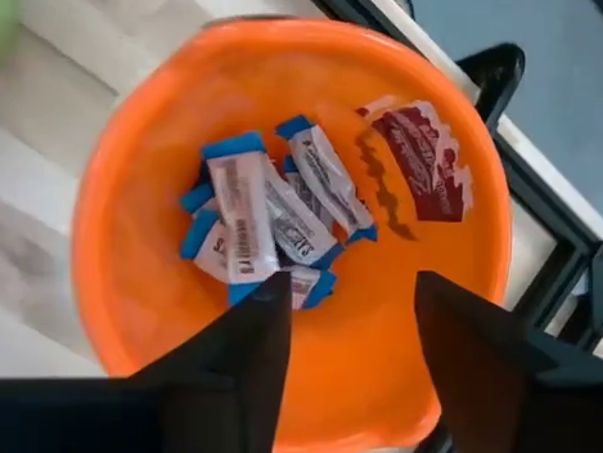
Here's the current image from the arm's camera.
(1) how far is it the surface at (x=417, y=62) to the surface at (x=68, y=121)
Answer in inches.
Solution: about 8.2 inches
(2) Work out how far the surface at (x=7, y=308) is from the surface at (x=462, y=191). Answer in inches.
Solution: about 10.5 inches
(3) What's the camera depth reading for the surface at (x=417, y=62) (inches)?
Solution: about 6.2 inches
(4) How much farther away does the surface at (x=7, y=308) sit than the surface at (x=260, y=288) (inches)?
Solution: about 6.5 inches
